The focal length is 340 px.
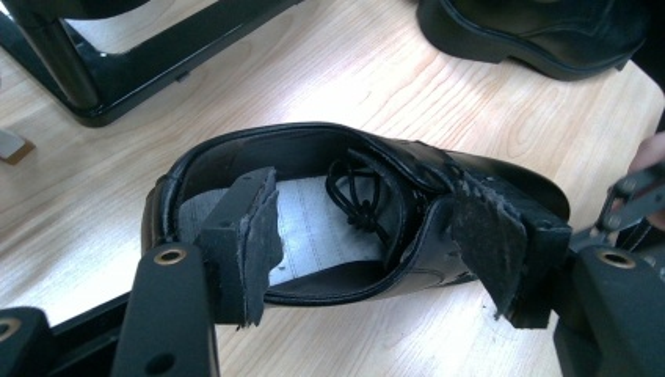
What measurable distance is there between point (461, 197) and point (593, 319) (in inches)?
2.04

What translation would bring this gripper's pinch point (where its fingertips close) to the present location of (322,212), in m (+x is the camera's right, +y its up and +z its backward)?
(-0.016, -0.013, -0.101)

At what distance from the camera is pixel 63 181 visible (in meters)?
0.196

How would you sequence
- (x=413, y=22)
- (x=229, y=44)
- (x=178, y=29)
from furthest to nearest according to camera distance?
(x=413, y=22) → (x=229, y=44) → (x=178, y=29)

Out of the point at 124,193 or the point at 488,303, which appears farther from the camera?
the point at 488,303

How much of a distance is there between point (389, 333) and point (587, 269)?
178 mm

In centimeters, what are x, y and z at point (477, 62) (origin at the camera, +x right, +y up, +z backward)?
(14.6, 12.7, -34.1)

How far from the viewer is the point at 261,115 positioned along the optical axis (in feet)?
0.815

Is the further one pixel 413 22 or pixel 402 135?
pixel 413 22

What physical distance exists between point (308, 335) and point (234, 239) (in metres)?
0.157

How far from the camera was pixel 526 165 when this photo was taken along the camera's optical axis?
31.3 centimetres

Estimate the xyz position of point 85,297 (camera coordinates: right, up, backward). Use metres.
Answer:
(-0.132, -0.058, -0.180)

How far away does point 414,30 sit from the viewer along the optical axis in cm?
32.9

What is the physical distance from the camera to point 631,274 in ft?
0.207

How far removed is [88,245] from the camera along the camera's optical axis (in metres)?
0.189

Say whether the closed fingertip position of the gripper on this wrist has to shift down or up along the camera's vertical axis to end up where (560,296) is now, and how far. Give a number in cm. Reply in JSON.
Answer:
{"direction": "down", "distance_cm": 2.1}

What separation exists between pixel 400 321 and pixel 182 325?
200mm

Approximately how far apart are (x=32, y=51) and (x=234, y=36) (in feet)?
0.405

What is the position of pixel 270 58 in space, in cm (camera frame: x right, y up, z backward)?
(-4.9, 10.2, -26.8)

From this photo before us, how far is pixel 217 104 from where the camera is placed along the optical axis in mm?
241

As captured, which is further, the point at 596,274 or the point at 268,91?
the point at 268,91

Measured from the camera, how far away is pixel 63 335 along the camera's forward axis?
0.061 meters

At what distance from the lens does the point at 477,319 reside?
245 millimetres

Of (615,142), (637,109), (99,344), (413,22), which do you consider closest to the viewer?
(99,344)

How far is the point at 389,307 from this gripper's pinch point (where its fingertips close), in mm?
143

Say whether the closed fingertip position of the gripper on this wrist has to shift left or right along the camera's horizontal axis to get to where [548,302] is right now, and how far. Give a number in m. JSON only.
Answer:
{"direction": "right", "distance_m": 0.039}

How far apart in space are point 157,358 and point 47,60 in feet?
0.607
